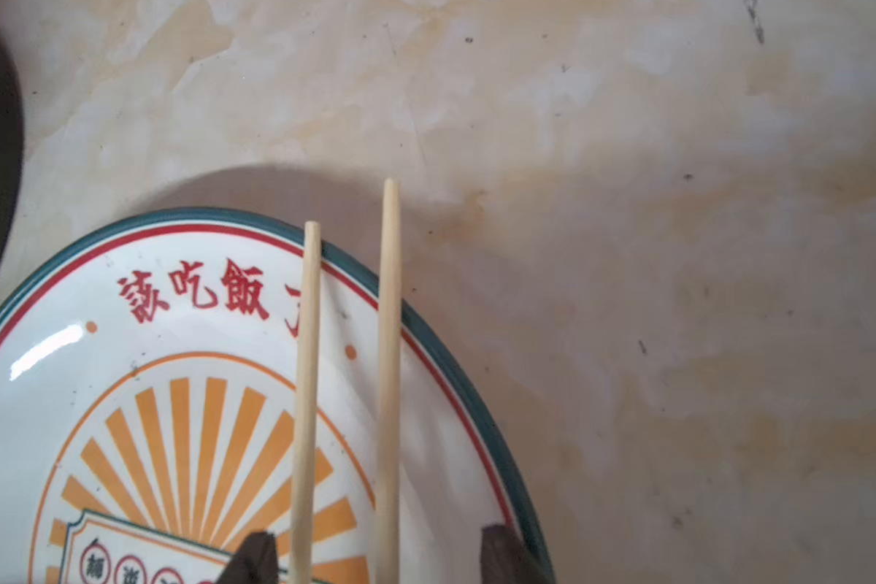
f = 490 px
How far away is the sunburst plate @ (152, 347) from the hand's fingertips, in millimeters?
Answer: About 98 millimeters.
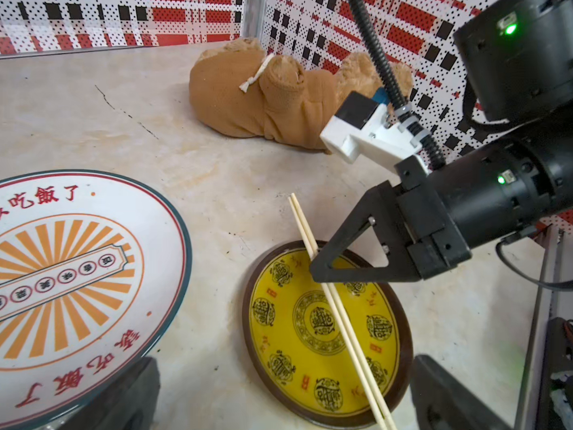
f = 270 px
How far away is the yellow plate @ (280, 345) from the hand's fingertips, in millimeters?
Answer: About 137 millimeters.
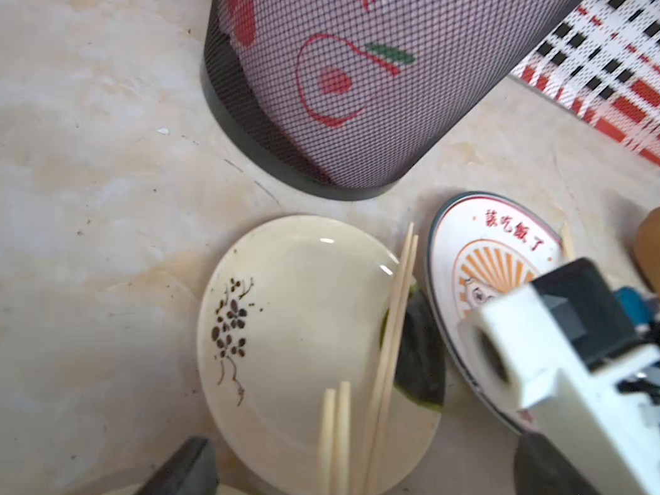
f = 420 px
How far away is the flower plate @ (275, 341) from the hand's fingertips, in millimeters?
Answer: About 150 millimeters.
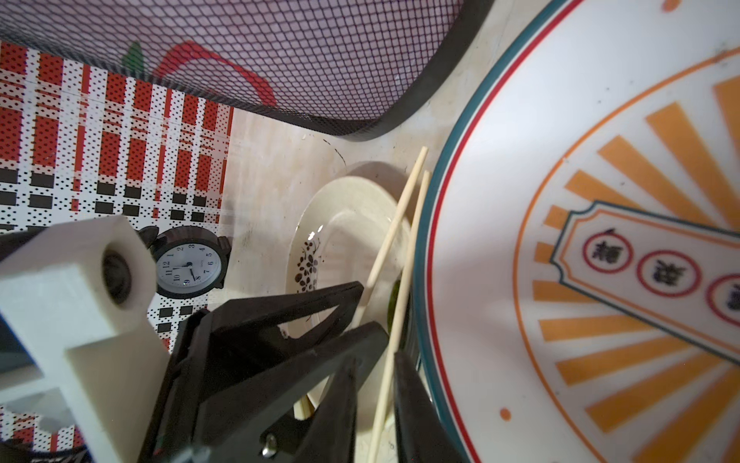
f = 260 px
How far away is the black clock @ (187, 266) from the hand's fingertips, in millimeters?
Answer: About 427 millimeters.
